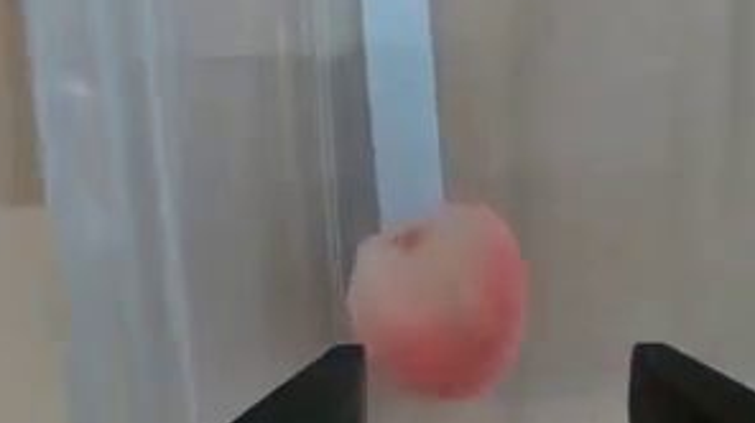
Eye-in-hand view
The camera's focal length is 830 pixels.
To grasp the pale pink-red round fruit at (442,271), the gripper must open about 1.3 inches.
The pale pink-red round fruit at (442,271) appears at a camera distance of 5.8 inches.
